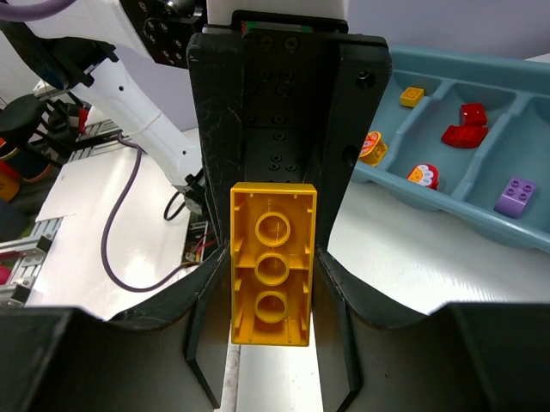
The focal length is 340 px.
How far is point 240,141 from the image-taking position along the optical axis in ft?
0.492

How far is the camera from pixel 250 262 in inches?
5.09

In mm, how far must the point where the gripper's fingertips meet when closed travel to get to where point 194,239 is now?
518

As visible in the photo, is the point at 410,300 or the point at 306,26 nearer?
the point at 306,26

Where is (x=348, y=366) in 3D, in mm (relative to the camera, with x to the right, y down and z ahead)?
(15, 33, 68)

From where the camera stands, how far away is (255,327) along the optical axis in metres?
0.136

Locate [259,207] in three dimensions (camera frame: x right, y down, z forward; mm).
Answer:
(-5, 1, 128)

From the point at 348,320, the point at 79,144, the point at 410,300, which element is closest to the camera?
the point at 348,320

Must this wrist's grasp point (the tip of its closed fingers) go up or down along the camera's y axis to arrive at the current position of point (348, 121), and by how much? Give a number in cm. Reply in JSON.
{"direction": "up", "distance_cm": 5.6}

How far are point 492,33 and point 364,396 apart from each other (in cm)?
78.4

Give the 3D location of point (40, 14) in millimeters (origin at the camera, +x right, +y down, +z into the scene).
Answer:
(-208, -171, 301)

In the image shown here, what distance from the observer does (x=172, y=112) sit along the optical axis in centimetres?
80.8

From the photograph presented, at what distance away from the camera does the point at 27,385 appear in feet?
0.108

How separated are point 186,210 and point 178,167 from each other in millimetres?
207

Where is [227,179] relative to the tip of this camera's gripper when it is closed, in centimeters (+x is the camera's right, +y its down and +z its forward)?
(-2.1, -3.2, 1.0)

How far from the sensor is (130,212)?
2.480ft

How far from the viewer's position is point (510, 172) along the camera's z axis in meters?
0.504

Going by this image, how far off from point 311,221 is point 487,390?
0.314ft

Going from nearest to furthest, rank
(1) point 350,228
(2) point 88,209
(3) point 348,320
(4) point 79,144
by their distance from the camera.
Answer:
1. (3) point 348,320
2. (1) point 350,228
3. (2) point 88,209
4. (4) point 79,144

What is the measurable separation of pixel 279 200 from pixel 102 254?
26.98 inches

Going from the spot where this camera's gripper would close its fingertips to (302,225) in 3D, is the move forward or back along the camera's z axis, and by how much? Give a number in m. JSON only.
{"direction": "back", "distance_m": 0.020}

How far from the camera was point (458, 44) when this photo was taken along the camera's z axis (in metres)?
0.653

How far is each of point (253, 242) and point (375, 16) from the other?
634 millimetres

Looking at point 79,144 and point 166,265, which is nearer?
point 166,265

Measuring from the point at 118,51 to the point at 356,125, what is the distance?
697 millimetres

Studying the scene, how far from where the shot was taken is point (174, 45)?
0.237m

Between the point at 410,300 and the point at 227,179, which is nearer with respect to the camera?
the point at 227,179
